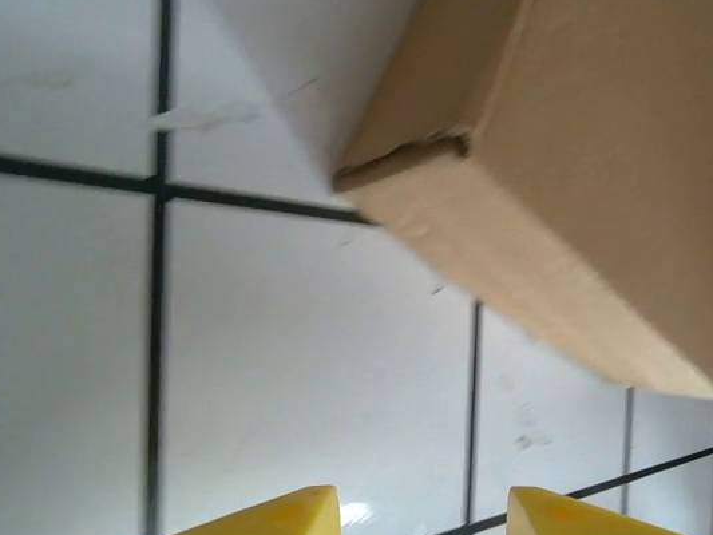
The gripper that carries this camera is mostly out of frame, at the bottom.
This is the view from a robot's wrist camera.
[INFO] remaining fingertip advance to the box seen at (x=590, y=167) (centimeters): 6.8
[INFO] Vertical direction from the gripper axis to the box in wrist view: up
[INFO] the box L/R of the fingertips: right
